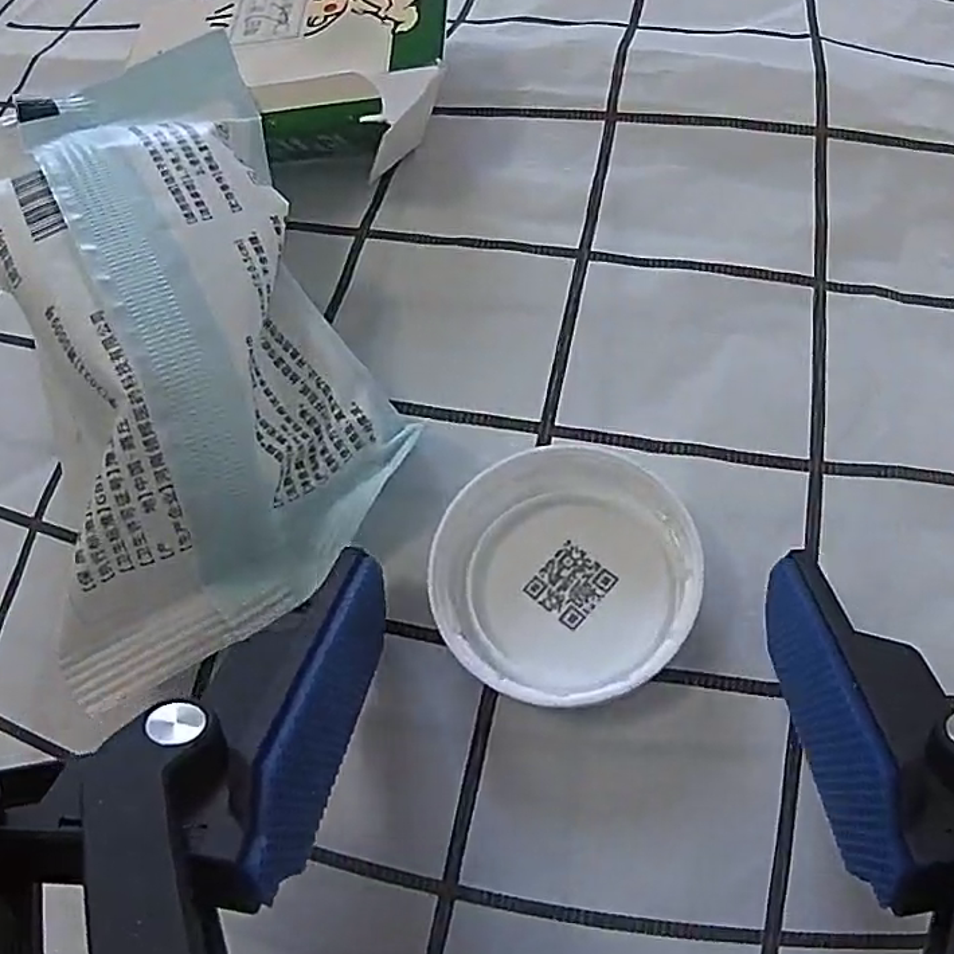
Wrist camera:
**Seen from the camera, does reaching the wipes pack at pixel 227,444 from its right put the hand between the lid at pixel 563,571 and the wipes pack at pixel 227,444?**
Yes.

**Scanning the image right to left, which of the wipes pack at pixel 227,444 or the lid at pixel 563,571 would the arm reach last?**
The wipes pack.

